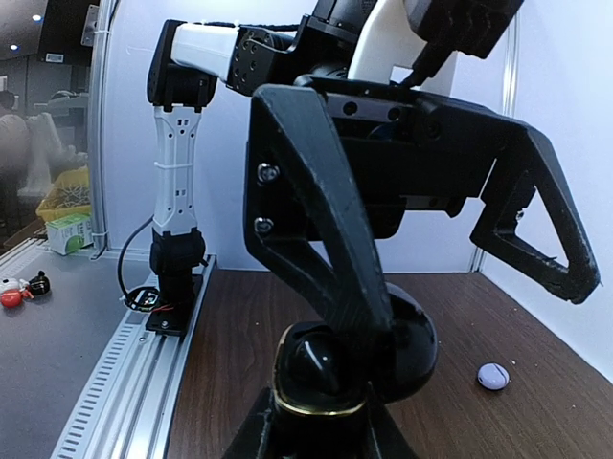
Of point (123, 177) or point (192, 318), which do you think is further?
point (123, 177)

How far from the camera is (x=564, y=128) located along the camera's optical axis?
0.552 metres

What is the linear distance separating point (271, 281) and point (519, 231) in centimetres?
62.1

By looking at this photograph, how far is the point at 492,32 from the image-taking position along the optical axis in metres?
0.091

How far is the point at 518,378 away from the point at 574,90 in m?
0.608

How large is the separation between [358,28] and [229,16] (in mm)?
573

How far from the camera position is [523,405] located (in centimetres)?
35.4

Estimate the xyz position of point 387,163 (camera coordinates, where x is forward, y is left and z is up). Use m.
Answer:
(0.135, -0.033, 0.027)

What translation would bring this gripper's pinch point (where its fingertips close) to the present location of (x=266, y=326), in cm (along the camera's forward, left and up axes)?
(42.9, 7.6, -11.1)

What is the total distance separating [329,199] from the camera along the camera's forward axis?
0.075m

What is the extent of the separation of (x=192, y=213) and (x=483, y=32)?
1.524 feet

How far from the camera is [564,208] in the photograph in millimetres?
102

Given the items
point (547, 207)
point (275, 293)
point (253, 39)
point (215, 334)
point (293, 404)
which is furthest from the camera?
point (275, 293)

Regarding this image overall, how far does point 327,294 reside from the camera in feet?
0.277

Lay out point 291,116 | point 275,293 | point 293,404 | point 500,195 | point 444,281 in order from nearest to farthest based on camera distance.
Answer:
point 293,404
point 291,116
point 500,195
point 275,293
point 444,281

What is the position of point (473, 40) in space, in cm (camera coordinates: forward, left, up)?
(9.5, -5.9, 6.8)

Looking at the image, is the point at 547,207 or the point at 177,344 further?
the point at 177,344

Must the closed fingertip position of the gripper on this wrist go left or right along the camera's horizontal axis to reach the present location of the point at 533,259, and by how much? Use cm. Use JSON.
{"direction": "right", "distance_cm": 9.6}

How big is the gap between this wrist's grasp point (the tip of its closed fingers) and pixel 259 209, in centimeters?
6.6

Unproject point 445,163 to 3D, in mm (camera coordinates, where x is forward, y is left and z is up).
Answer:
(139, -62, 30)

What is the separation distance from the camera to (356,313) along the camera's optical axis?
69 millimetres

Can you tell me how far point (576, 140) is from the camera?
52.3 cm

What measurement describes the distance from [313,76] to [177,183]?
386mm

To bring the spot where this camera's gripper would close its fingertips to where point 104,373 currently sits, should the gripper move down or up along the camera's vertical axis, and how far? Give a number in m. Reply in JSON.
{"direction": "down", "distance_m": 0.144}

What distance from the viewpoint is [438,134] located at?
4.98 inches

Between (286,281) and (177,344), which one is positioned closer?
(286,281)
